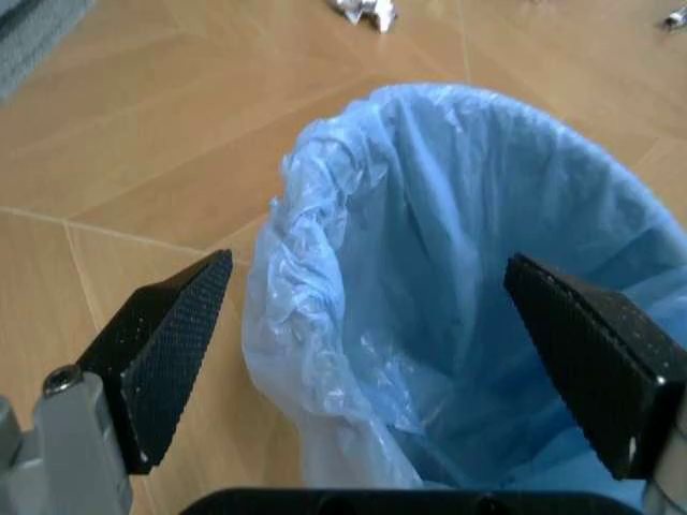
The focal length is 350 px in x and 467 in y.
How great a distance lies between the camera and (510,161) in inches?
10.56

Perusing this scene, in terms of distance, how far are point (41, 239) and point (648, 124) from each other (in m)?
1.07

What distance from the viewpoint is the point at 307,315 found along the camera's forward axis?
0.538ft

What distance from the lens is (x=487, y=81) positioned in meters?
0.72

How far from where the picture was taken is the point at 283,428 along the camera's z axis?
0.37 meters

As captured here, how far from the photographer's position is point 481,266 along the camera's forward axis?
1.043ft

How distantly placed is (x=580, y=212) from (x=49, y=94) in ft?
2.44

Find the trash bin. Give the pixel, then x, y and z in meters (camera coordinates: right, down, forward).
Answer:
(322, 354), at (-0.008, 0.032, 0.157)

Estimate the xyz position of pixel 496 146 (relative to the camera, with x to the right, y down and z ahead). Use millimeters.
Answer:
(120, -65, 267)

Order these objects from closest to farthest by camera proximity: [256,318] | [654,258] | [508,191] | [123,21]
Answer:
[256,318] < [654,258] < [508,191] < [123,21]

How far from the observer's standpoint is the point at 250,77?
2.101 feet

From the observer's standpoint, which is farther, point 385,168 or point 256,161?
point 256,161

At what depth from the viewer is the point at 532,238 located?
0.28 metres

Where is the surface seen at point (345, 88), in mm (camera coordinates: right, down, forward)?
(8, -242, 655)

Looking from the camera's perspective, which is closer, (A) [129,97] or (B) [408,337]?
(B) [408,337]

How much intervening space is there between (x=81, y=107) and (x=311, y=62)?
400 millimetres

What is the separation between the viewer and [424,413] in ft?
1.26

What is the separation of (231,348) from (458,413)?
26.2 centimetres
